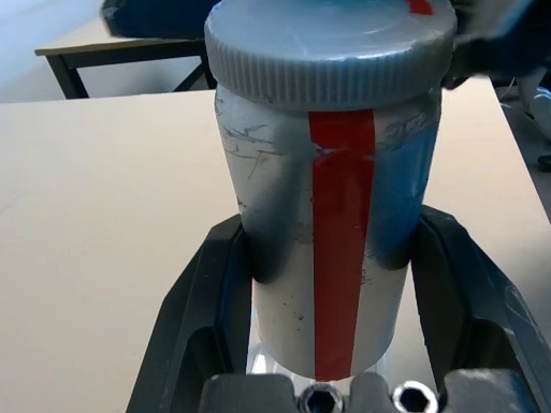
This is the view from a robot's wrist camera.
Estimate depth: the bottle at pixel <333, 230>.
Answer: 0.100 meters.
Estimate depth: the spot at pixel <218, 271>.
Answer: 0.096 meters.
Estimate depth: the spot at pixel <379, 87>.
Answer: 0.079 meters.
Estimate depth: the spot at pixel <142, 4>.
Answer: 0.115 meters.
